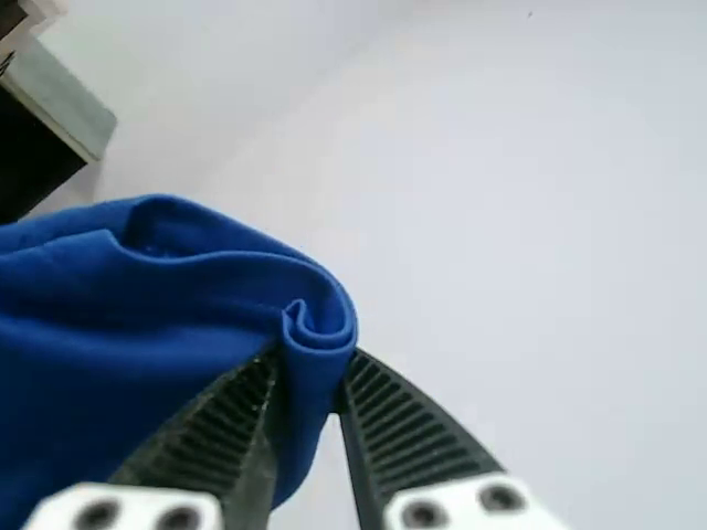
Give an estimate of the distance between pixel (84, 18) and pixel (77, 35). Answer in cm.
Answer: Measured in 3D, the distance from pixel (84, 18) to pixel (77, 35) is 5.5 centimeters.
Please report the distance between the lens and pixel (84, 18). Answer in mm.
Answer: Measured from the camera, pixel (84, 18) is 1467 millimeters away.
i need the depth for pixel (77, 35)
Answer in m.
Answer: From the lens, pixel (77, 35) is about 1.481 meters away.
